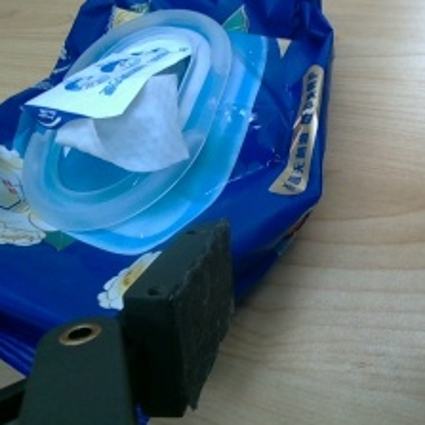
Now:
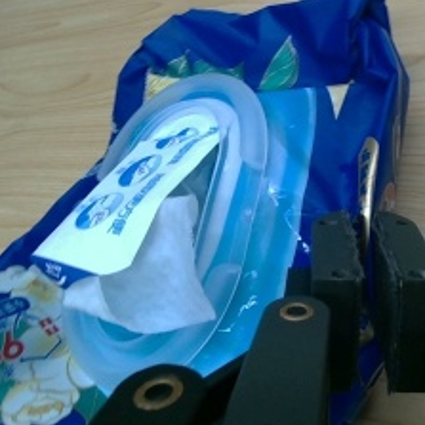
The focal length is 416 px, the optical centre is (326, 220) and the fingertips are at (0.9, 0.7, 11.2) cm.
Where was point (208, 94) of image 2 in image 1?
[179, 24]
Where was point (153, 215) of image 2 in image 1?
[141, 85]
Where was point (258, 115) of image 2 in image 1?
[224, 38]
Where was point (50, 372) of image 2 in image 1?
[13, 219]
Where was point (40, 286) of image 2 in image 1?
out of view
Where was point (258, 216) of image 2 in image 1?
[220, 105]
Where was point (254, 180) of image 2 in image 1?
[219, 81]
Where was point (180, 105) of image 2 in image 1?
[152, 30]
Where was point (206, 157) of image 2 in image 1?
[181, 61]
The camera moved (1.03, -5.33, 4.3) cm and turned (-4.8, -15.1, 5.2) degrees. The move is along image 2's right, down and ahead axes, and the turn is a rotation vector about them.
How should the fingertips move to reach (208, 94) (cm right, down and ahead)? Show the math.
Match in image 1: (179, 24)
Lens distortion: small
With the camera's turn undone = (179, 24) rotated by (4.8, 15.1, -5.2) degrees = (273, 2)
Disparity in y = 2 - 94 = -92 px
Pixels from centre = 2 - 220 = -218 px
Depth = (focal length * move down - pixels from centre * move ahead) / disparity = (416 * (-5.33) - (-218) * 4.3) / (-92) = (-2217.28 - (-937.4)) / (-92) = -1279.88 / (-92) = 13.9 cm
Right of the camera = (x - centre x) * depth / focal length = (208 - 326) * 13.9 / 416 = -3.9 cm
Down from the camera = (y - centre y) * depth / focal length = (94 - 220) * 13.9 / 416 = -4.2 cm
Offset = (right, down, depth) - fingertips = (-3.9, -4.2, 13.9) - (0.9, 0.7, 11.2) = (-4.8, -4.9, 2.7) cm
Between the fingers? no
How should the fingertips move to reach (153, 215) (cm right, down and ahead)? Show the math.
Match in image 1: (141, 85)
Lens distortion: small
With the camera's turn undone = (141, 85) rotated by (4.8, 15.1, -5.2) degrees = (246, 70)
Disparity in y = 70 - 215 = -145 px
Pixels from centre = 70 - 220 = -150 px
Depth = (focal length * move down - pixels from centre * move ahead) / disparity = (416 * (-5.33) - (-150) * 4.3) / (-145) = (-2217.28 - (-645)) / (-145) = -1572.28 / (-145) = 10.8 cm
Right of the camera = (x - centre x) * depth / focal length = (153 - 326) * 10.8 / 416 = -4.5 cm
Down from the camera = (y - centre y) * depth / focal length = (215 - 220) * 10.8 / 416 = -0.1 cm
Offset = (right, down, depth) - fingertips = (-4.5, -0.1, 10.8) - (0.9, 0.7, 11.2) = (-5.4, -0.8, -0.4) cm
Between the fingers? no
